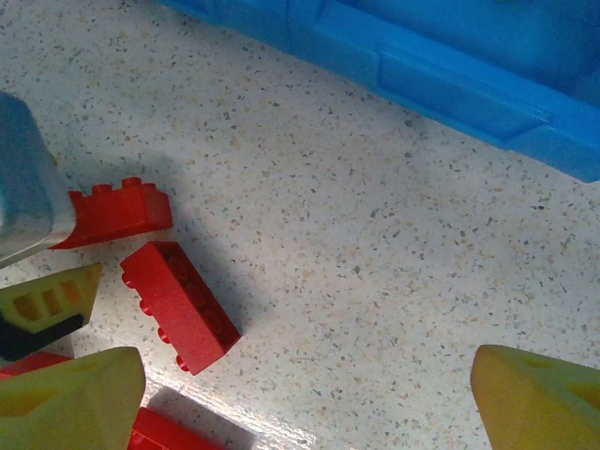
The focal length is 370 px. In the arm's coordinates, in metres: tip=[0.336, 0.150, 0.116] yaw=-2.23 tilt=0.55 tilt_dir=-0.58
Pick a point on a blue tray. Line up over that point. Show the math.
Blue tray: pixel (504, 70)
Spot straight below the gripper: (315, 311)
Offset right in the image ≈ 0.077 m
Offset up in the image ≈ 0.100 m
Image right, in the arm's axes = (cos(yaw), sin(yaw)) = (cos(-2.23), sin(-2.23)) = (-0.612, -0.790)
Image up, in the arm's axes = (-sin(yaw), cos(yaw)) = (0.790, -0.612)
Move = offset right × image right + offset up × image up = 0.077 × (-0.612, -0.790) + 0.100 × (0.790, -0.612) = (0.032, -0.122) m
New position = tip + move = (0.336, 0.150) + (0.032, -0.122) = (0.368, 0.028) m
Length of the move = √(0.032² + (-0.122)²) = 0.126 m
Already lined up (within 0.02 m)? 0.126 ≥ 0.02, so no
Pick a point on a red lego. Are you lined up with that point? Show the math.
Red lego: pixel (155, 431)
Spot straight below the gripper: (315, 311)
Offset right in the image ≈ -0.079 m
Offset up in the image ≈ -0.058 m
Image right, in the arm's axes = (cos(yaw), sin(yaw)) = (cos(-2.23), sin(-2.23)) = (-0.612, -0.790)
Image up, in the arm's axes = (-sin(yaw), cos(yaw)) = (0.790, -0.612)
Move = offset right × image right + offset up × image up = -0.079 × (-0.612, -0.790) + (-0.058) × (0.790, -0.612) = (0.003, 0.098) m
New position = tip + move = (0.336, 0.150) + (0.003, 0.098) = (0.339, 0.248) m
Length of the move = √(0.003² + 0.098²) = 0.098 m
Lined up (within 0.02 m)? 0.098 ≥ 0.02, so no
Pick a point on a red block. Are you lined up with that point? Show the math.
Red block: pixel (194, 323)
Spot straight below the gripper: (315, 311)
Offset right in the image ≈ -0.054 m
Offset up in the image ≈ -0.002 m
Image right, in the arm's axes = (cos(yaw), sin(yaw)) = (cos(-2.23), sin(-2.23)) = (-0.612, -0.790)
Image up, in the arm's axes = (-sin(yaw), cos(yaw)) = (0.790, -0.612)
Move = offset right × image right + offset up × image up = -0.054 × (-0.612, -0.790) + (-0.002) × (0.790, -0.612) = (0.031, 0.044) m
New position = tip + move = (0.336, 0.150) + (0.031, 0.044) = (0.367, 0.194) m
Length of the move = √(0.031² + 0.044²) = 0.054 m
Lined up (within 0.02 m)? 0.054 ≥ 0.02, so no
